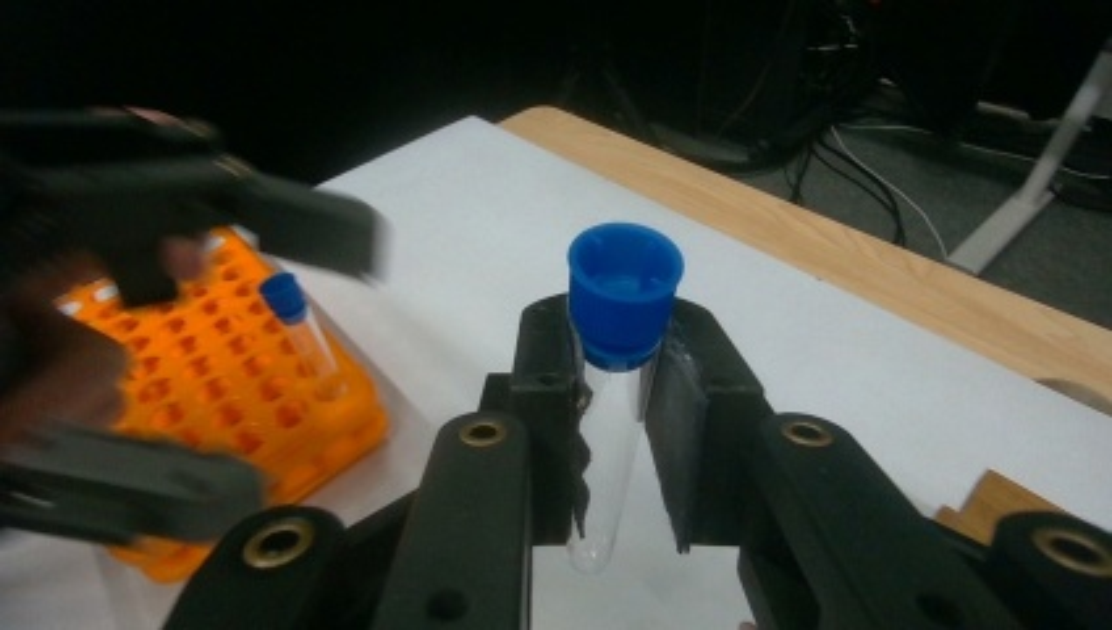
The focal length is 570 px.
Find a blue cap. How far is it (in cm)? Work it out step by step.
Position in the image: (622, 255)
Opposite edges: (626, 224), (626, 368)
Apparent span = 368 - 224 = 144 px
Real span ≈ 1.9 cm
Distance = focal length * real span / apparent span = 570 * 1.9 / 144 = 7.5 cm
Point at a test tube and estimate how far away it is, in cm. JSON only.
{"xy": [279, 290], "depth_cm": 24.0}
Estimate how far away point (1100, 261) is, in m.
1.286
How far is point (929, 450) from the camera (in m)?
0.290
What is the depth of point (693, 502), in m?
0.079
